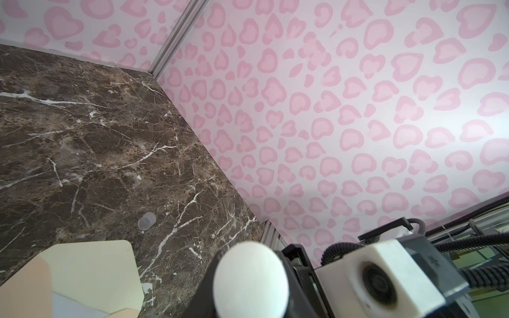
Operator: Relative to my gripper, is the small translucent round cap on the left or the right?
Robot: I'd say left.
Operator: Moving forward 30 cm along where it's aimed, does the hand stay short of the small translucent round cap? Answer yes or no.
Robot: no
